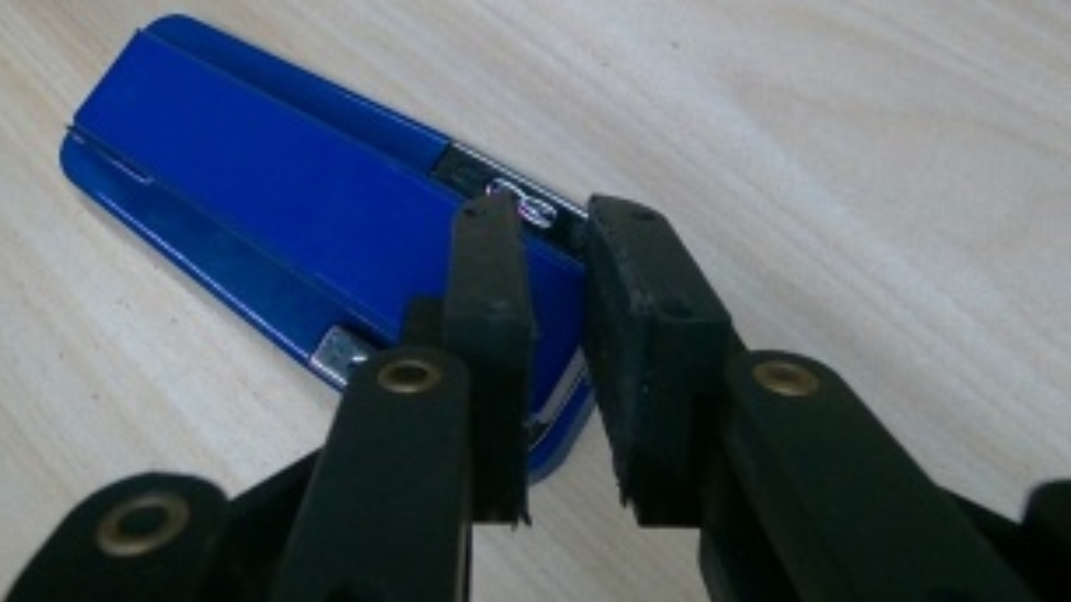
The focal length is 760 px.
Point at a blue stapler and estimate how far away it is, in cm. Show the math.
Pixel: (292, 190)
Opposite edges: (288, 350), (405, 115)
Size in pixels = √((405 - 288)² + (350 - 115)²) = 263 px
Physical size ≈ 5.5 cm
Depth = focal length × physical size / size in pixels = 760 × 5.5 / 263 = 15.9 cm
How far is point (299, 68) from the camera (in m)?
0.177
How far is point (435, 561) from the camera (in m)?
0.051
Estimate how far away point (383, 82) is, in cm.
18.2
